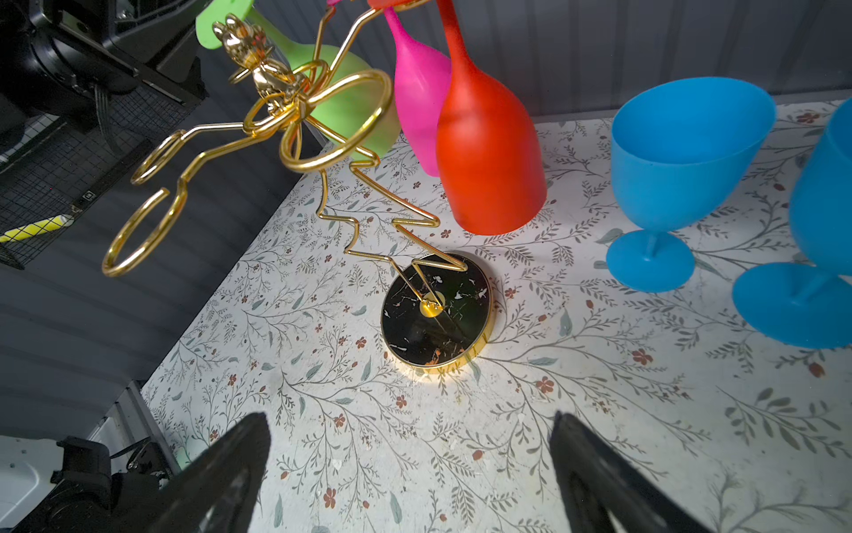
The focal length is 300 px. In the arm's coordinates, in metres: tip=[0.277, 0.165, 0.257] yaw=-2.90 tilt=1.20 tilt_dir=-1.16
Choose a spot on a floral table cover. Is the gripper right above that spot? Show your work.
Floral table cover: at (400, 450)
Where the gripper would land: (519, 489)
Gap right in the image ≈ -0.119 m
Gap up in the image ≈ 0.038 m
Image right, in the arm's axes = (cos(yaw), sin(yaw)) = (cos(-2.90), sin(-2.90)) = (-0.971, -0.239)
Image up, in the arm's axes = (-sin(yaw), cos(yaw)) = (0.239, -0.971)
Move = gap right · image right + gap up · image up = -0.119 · (-0.971, -0.239) + 0.038 · (0.239, -0.971) = (0.125, -0.008) m
Goal = tip + move = (0.277, 0.165) + (0.125, -0.008) = (0.402, 0.157) m
Length of the move = √(0.125² + (-0.008)²) = 0.125 m
Lined up (within 0.02 m)? 0.125 ≥ 0.02, so no
